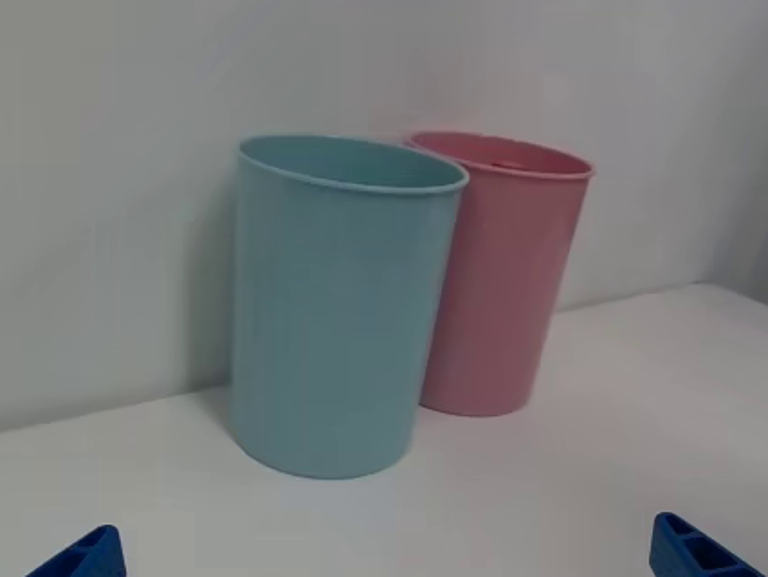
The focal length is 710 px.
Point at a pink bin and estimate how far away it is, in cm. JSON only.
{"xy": [518, 219], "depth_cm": 55.0}
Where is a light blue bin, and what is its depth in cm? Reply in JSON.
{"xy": [338, 274], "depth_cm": 45.2}
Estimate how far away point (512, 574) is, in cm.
44.8
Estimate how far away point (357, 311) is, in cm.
46.4
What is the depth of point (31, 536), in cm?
41.9
